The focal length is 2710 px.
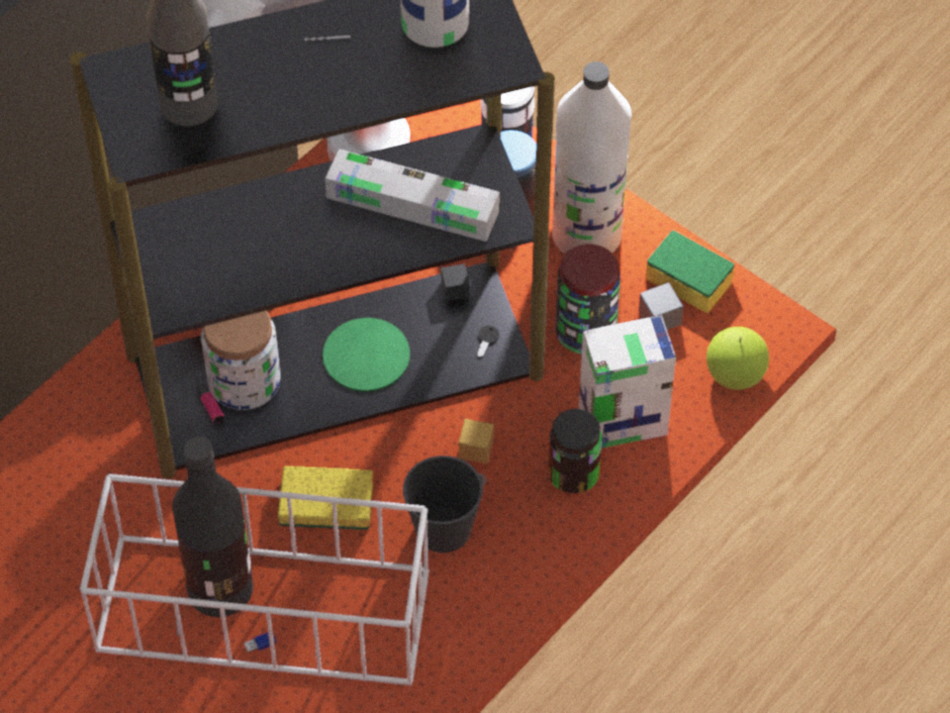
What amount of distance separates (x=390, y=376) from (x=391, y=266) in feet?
0.89

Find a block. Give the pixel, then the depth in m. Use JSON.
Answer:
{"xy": [661, 305], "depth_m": 3.280}

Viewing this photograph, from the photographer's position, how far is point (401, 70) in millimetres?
2817

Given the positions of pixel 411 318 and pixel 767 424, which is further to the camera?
pixel 767 424

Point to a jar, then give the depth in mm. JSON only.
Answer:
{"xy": [574, 451], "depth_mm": 3097}

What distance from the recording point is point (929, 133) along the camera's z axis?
453.9 cm

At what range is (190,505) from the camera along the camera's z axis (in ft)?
9.56

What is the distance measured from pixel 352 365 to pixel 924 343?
1349 mm

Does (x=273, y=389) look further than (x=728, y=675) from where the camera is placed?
No

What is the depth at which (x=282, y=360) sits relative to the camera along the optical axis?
10.733 feet

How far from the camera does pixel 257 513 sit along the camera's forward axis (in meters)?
3.16

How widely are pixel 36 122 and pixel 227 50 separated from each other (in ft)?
2.19

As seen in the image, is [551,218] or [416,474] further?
[551,218]

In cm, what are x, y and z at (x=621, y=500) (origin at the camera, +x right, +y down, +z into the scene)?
(17.2, 16.9, 317.2)

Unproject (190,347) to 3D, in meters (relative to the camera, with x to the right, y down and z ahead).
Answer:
(-0.345, -0.011, 3.283)

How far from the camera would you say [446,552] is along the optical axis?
313.0 centimetres

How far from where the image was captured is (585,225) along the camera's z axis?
330.6 centimetres

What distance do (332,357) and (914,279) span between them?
141.6 cm

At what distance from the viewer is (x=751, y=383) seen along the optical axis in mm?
3226
